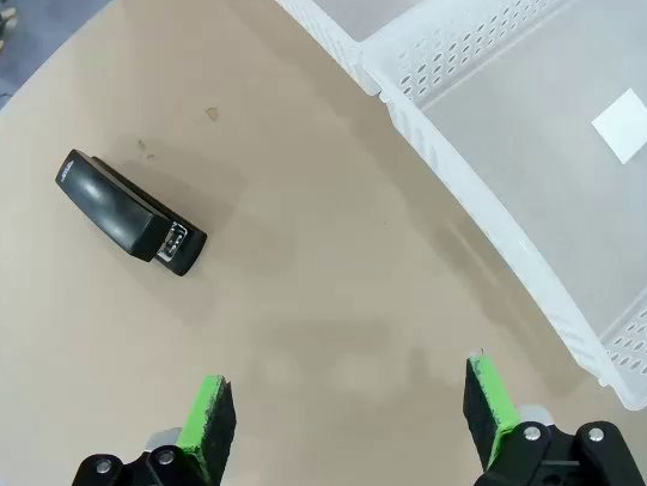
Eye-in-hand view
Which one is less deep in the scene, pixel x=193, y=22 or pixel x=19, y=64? pixel x=193, y=22
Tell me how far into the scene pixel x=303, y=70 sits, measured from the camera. 28.3 cm
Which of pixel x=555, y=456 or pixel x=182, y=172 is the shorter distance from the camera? pixel x=555, y=456
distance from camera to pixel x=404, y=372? 24.3 cm
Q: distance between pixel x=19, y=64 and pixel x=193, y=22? 199.5 cm
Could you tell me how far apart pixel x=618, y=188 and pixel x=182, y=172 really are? 29.4 cm
